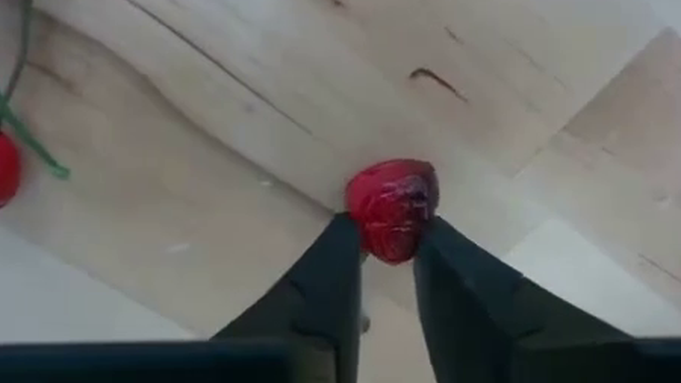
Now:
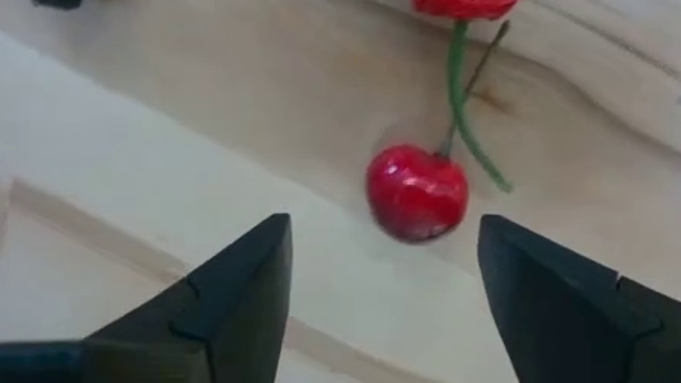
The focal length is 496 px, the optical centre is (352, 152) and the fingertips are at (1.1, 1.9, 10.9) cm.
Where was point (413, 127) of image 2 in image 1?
out of view
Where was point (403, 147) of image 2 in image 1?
out of view
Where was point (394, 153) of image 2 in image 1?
out of view
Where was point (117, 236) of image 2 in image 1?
out of view
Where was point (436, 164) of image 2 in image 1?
out of view
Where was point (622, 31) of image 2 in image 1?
[183, 24]
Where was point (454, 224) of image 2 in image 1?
[2, 199]
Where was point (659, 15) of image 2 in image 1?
[217, 15]
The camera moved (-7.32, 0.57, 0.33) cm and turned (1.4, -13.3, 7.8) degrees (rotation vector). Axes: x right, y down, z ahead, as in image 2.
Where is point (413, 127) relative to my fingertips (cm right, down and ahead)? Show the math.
In image 1: out of view, so can't triangulate
Depth ≈ 12.3 cm
Right of the camera = (x - centre x) * depth / focal length = (413 - 352) * 12.3 / 496 = 1.5 cm
Down from the camera = (y - centre y) * depth / focal length = (127 - 152) * 12.3 / 496 = -0.6 cm
From the fingertips = (right, down, depth) - fingertips = (1.5, -0.6, 12.3) - (1.1, 1.9, 10.9) = (0.4, -2.5, 1.4) cm
Between the fingers? no
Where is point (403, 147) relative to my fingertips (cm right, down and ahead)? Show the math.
In image 1: out of view, so can't triangulate
Depth ≈ 11.7 cm
Right of the camera = (x - centre x) * depth / focal length = (403 - 352) * 11.7 / 496 = 1.2 cm
Down from the camera = (y - centre y) * depth / focal length = (147 - 152) * 11.7 / 496 = -0.1 cm
From the fingertips = (right, down, depth) - fingertips = (1.2, -0.1, 11.7) - (1.1, 1.9, 10.9) = (0.1, -2.0, 0.8) cm
Between the fingers? maybe
